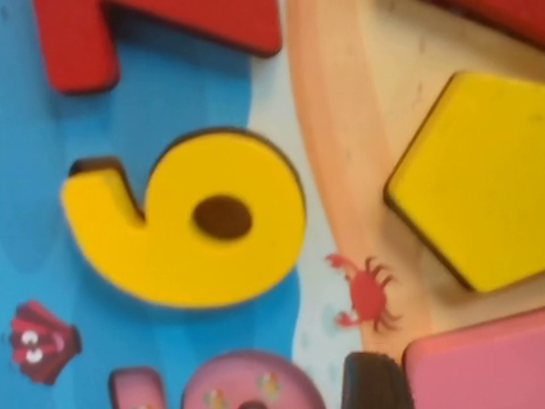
Estimate how far from the lens the point at (384, 179) is.

13.0 cm

camera to the point at (65, 27) distance pls

12.1 cm

distance camera the point at (425, 68)

12.7 cm

How far back from the lens is the point at (58, 311)?

13.6 cm

What depth would a depth sensor at the camera report for the point at (54, 258)?

13.5 cm

